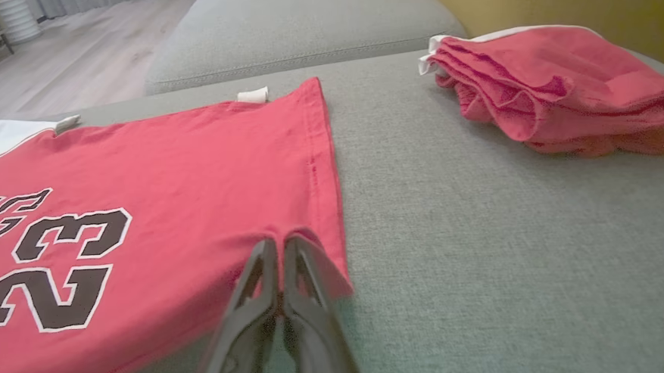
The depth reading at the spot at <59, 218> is 240 mm.
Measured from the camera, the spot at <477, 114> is 278 mm away.
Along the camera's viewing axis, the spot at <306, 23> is 639 mm out.
